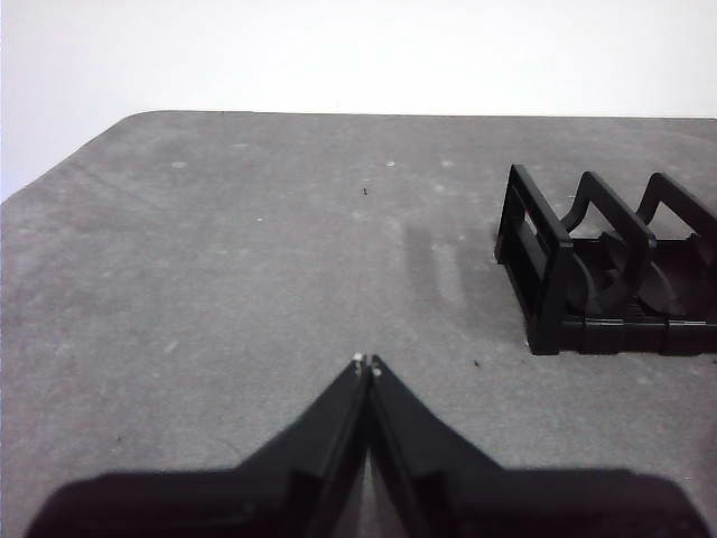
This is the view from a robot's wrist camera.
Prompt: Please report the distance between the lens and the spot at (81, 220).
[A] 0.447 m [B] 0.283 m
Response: [A] 0.447 m

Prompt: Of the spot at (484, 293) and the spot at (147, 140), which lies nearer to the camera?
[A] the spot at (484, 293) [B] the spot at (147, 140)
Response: [A] the spot at (484, 293)

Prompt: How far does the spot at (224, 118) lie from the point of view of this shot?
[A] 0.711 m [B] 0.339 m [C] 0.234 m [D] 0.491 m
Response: [A] 0.711 m

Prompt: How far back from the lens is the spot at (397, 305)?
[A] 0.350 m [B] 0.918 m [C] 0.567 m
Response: [A] 0.350 m

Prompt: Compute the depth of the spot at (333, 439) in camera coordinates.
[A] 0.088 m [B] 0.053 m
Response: [A] 0.088 m

